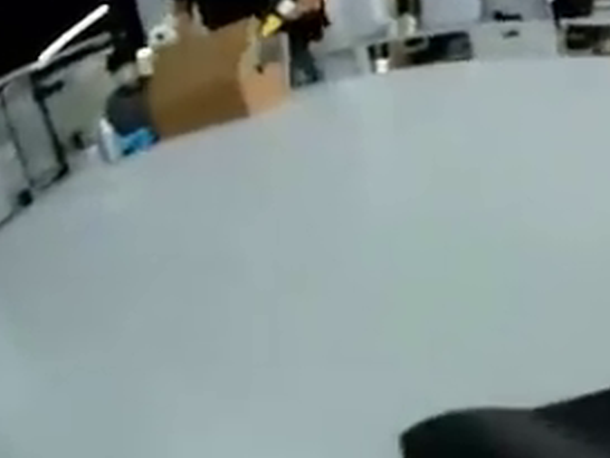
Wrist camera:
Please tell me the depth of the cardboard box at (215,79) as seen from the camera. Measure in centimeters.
Approximately 95.0 cm.

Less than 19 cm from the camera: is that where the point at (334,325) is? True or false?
False.

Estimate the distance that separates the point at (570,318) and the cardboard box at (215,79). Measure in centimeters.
Approximately 89.0 cm.

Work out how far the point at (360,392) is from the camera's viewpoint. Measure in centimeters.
Approximately 21.2 cm.

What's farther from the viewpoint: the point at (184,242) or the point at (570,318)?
The point at (184,242).

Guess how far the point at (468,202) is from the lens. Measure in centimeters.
Approximately 34.1 cm.

